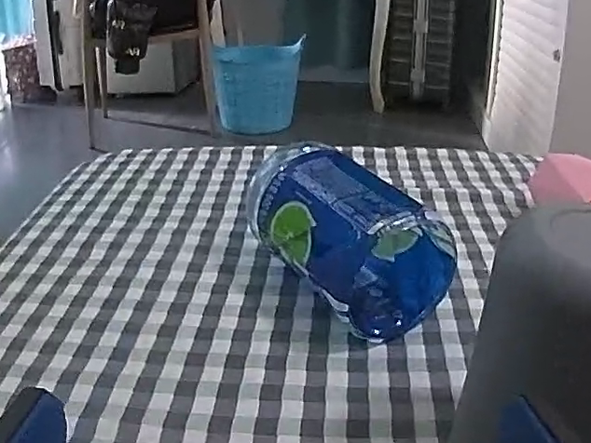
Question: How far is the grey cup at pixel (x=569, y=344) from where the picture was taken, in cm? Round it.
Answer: I'd say 14 cm.

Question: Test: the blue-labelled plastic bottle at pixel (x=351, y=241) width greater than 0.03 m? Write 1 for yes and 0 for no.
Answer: 1

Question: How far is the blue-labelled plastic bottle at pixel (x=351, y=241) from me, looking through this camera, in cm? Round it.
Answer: Around 25 cm.

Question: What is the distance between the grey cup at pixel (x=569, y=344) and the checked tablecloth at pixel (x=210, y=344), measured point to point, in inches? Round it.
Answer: I get 7 in.

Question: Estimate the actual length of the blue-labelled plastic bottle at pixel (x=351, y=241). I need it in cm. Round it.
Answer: Around 12 cm long.

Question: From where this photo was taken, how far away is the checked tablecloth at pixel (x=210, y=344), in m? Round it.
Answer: It's 0.27 m away.

